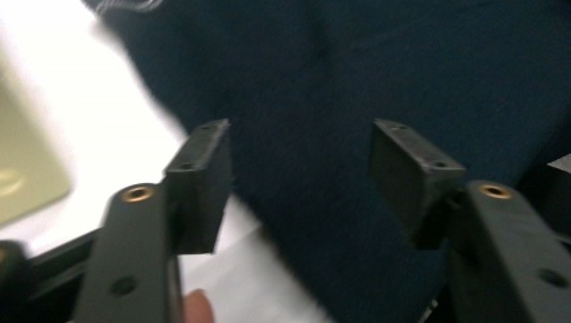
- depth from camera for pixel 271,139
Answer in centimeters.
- Approximately 15 cm
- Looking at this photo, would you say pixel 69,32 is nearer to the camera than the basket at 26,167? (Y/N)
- N
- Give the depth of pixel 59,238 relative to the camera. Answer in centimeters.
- Approximately 11 cm
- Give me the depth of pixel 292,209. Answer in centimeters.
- Approximately 13 cm
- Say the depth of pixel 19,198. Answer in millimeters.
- Approximately 103 mm
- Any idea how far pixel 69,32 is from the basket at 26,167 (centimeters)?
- Approximately 12 cm
